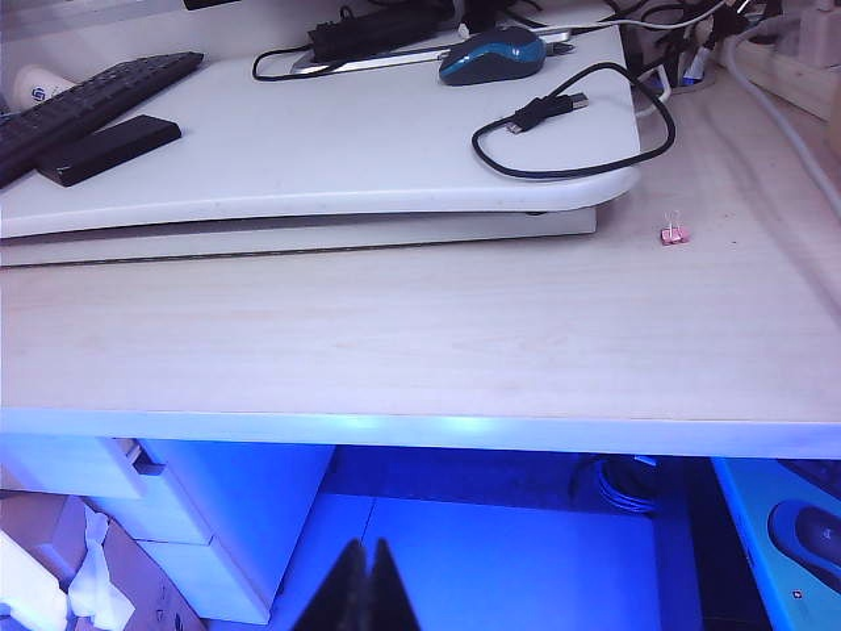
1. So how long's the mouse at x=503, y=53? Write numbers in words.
nine centimetres
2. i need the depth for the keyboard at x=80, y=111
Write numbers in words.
sixty-five centimetres
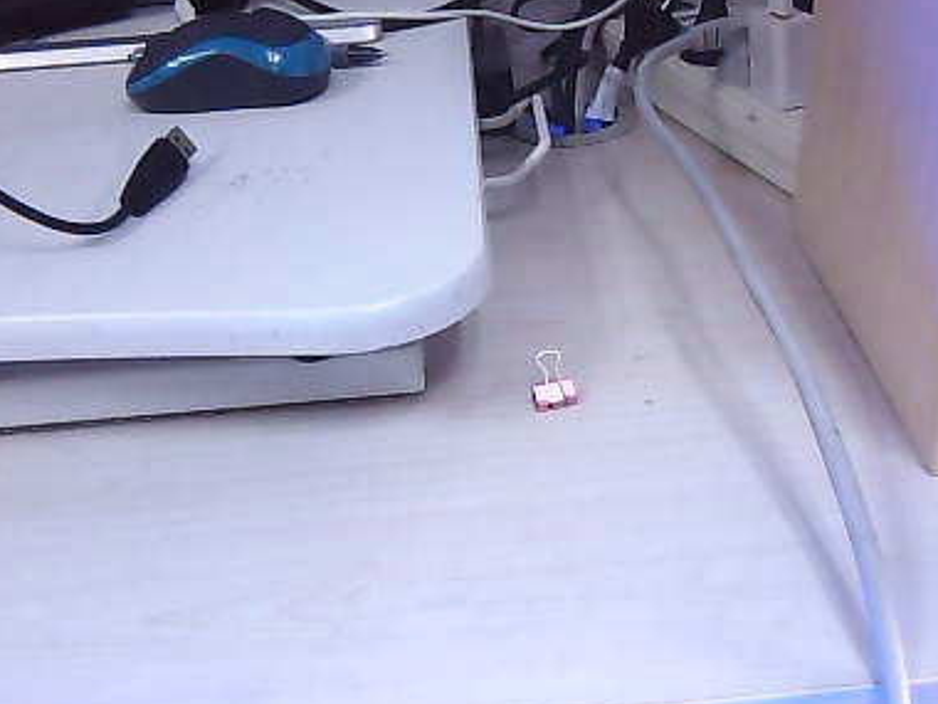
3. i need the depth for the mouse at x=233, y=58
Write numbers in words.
fifty-one centimetres
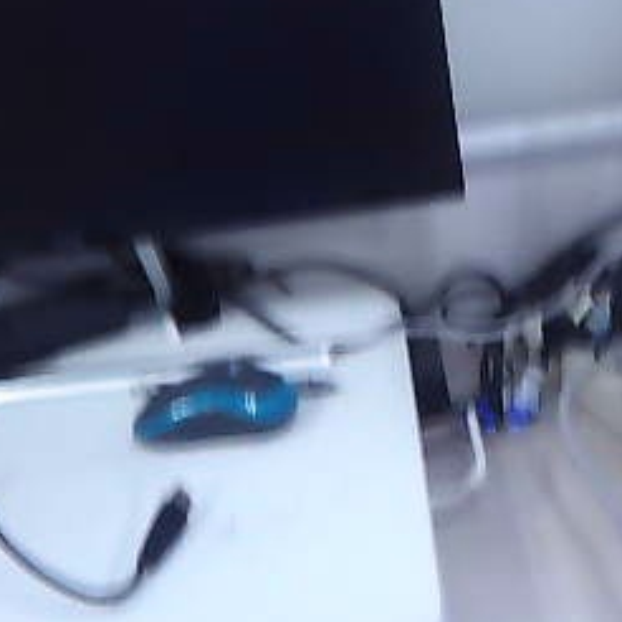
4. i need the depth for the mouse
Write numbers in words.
sixty-four centimetres
